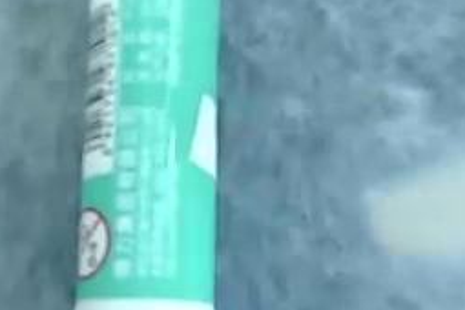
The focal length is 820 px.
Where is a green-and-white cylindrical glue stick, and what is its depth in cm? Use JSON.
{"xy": [152, 154], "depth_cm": 11.3}
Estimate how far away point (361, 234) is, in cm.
13.1
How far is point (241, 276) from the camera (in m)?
0.132
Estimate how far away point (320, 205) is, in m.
0.132
